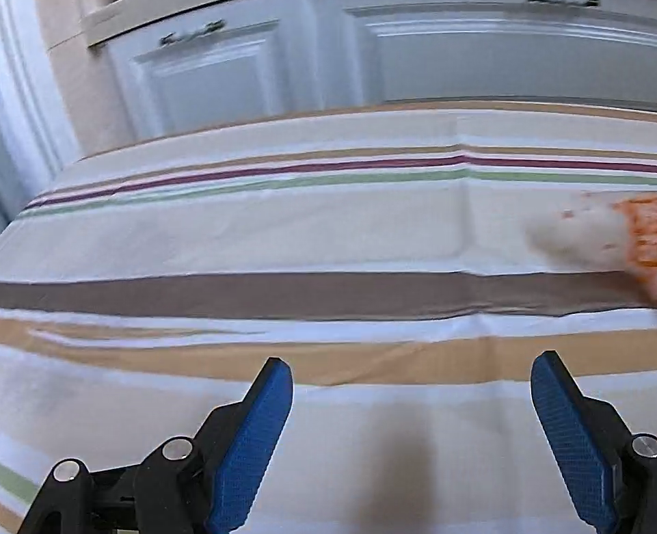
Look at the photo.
Question: Verify: pixel [126, 73] has smaller depth from the camera than pixel [415, 455]. Yes or no?
Answer: No

Question: Compare the depth of pixel [307, 161] and pixel [506, 306]. Which is farther?
Answer: Pixel [307, 161]

Question: Check the photo: how much farther is pixel [496, 2] than pixel [634, 386]? Roughly is fine.
Answer: 37 cm

Question: Is pixel [343, 251] more distant from the camera than 14 cm? Yes or no?
Answer: Yes

